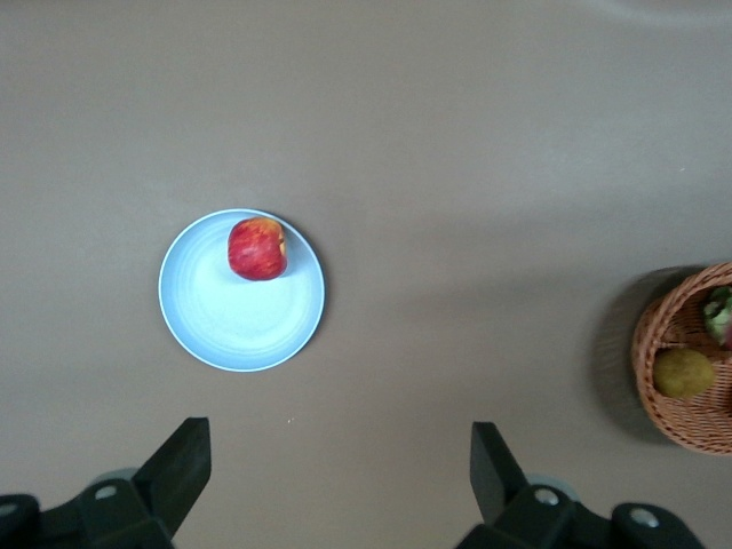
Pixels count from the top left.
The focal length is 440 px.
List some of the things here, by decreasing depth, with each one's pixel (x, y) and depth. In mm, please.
- brown wicker basket: [702, 423]; 573 mm
- blue plate: [224, 320]; 556 mm
- green kiwi fruit: [677, 373]; 532 mm
- red apple: [256, 251]; 499 mm

